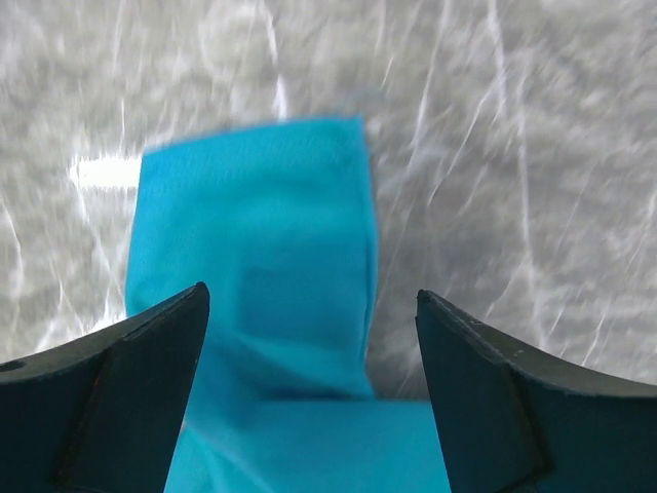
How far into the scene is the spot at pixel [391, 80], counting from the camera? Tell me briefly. From where the picture was taken, the spot at pixel [391, 80] is about 174 millimetres away.
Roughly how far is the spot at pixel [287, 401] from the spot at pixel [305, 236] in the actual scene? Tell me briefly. The distance from the spot at pixel [287, 401] to the spot at pixel [305, 236] is 79 millimetres.
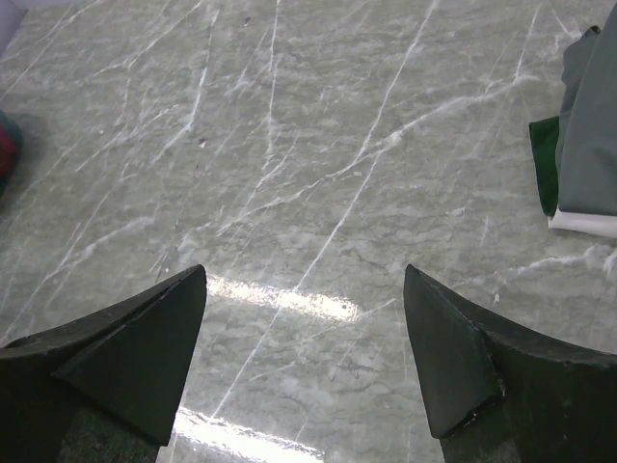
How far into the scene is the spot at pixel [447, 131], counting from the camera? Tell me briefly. From where the picture was taken, the spot at pixel [447, 131] is about 379 millimetres away.
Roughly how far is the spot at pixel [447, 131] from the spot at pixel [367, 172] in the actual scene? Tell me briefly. The distance from the spot at pixel [447, 131] to the spot at pixel [367, 172] is 89 millimetres.
